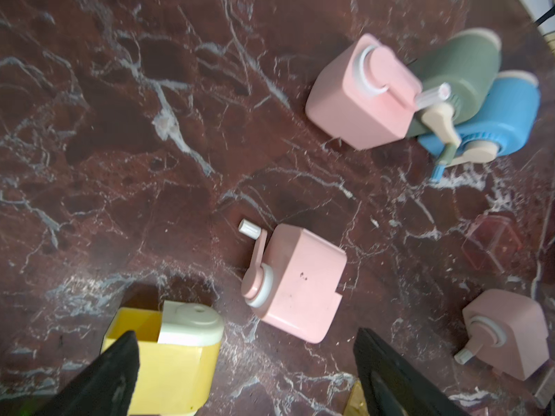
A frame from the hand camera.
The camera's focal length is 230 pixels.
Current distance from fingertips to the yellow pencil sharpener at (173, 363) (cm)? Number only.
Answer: 10.3
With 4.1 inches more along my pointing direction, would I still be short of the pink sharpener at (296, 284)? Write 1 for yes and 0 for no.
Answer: 0
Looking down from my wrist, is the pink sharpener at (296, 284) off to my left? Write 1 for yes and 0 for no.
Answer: 0
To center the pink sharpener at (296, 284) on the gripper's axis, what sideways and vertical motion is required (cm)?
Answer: right: 3.9, then down: 4.7
